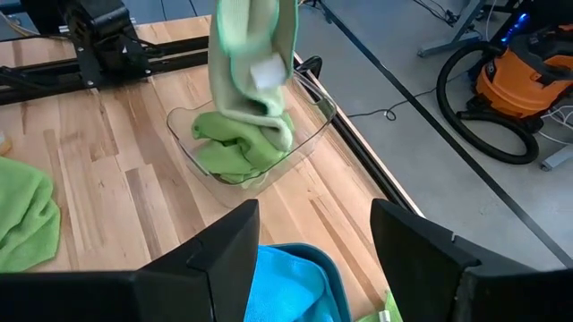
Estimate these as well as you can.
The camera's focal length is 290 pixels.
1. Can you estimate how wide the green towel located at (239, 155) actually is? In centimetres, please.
13.0cm
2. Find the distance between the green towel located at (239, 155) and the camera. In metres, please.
0.445m
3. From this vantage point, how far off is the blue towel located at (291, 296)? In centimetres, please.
32.7cm
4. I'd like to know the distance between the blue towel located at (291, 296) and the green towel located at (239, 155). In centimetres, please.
21.6cm
